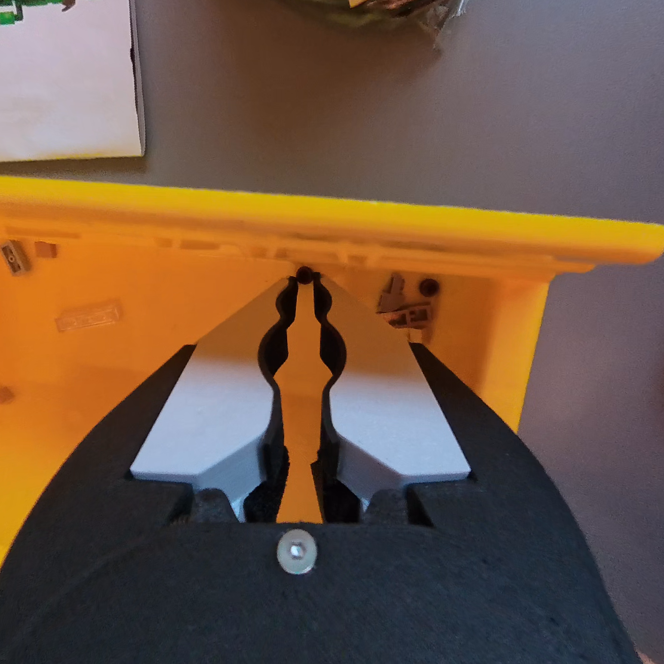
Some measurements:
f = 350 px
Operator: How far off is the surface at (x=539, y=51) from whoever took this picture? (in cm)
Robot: That's 12.9 cm.
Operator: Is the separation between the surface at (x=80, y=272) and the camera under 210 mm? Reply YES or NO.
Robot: YES.
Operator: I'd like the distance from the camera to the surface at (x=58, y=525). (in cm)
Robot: 5.6 cm from the camera.
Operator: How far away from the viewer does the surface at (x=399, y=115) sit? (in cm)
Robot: The surface at (x=399, y=115) sits about 13.7 cm away.
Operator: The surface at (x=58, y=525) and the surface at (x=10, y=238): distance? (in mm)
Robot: It comes to 163 mm.
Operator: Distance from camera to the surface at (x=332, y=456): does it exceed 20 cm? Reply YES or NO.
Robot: NO.
